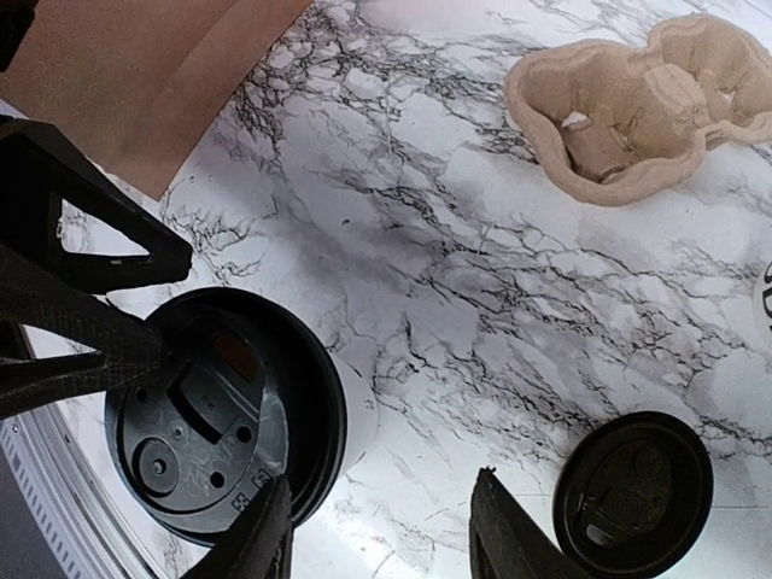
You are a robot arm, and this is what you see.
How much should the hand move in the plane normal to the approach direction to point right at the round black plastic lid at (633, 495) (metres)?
right: 0.134, down: 0.085

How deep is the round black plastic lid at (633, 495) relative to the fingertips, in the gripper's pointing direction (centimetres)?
4.3

